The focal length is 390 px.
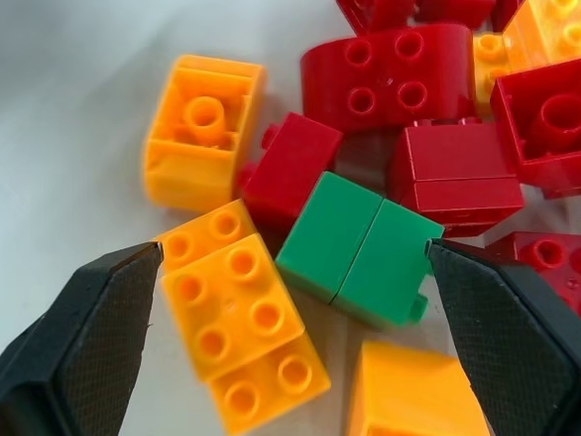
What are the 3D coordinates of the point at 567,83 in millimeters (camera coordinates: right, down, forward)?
(75, -36, 107)

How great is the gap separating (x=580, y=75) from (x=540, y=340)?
0.080m

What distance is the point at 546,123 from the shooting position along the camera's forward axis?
10.6 cm

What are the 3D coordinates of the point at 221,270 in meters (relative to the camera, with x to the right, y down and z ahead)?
(-0.018, 0.014, 0.102)

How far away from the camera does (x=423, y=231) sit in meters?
0.105

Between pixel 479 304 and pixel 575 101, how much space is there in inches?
2.59

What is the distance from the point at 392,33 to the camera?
116 millimetres

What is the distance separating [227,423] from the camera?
94 mm

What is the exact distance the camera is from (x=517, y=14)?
12.4 centimetres

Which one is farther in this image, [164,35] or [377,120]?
[164,35]

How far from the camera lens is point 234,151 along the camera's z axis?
0.384 feet

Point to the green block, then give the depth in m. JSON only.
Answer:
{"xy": [353, 248], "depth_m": 0.103}

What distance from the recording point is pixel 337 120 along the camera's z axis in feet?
0.391

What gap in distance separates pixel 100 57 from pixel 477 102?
141 millimetres

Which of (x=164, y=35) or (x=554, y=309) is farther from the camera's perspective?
(x=164, y=35)

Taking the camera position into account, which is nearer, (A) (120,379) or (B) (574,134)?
(A) (120,379)

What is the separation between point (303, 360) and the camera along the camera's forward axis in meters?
0.099

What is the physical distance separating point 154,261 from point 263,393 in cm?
4.3
